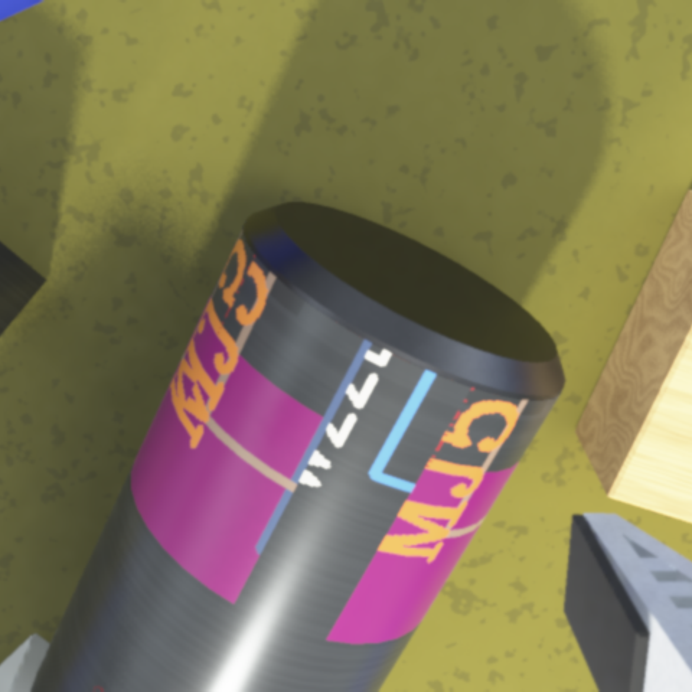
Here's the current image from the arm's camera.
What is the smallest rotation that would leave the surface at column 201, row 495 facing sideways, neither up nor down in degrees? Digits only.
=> 51
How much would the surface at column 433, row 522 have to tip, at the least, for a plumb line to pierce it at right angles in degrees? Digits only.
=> 31
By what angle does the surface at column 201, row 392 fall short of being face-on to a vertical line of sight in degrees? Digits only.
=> 59
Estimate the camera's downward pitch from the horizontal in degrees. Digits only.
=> 69
